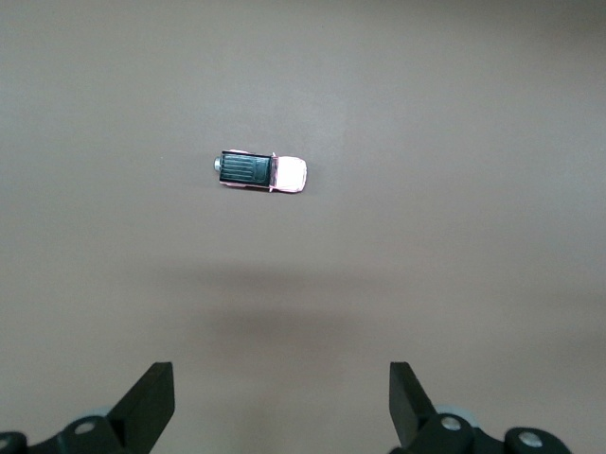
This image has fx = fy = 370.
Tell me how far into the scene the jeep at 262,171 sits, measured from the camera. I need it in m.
0.526

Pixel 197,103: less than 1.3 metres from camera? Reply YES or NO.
YES.

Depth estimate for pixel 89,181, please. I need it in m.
0.545

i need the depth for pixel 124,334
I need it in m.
0.574

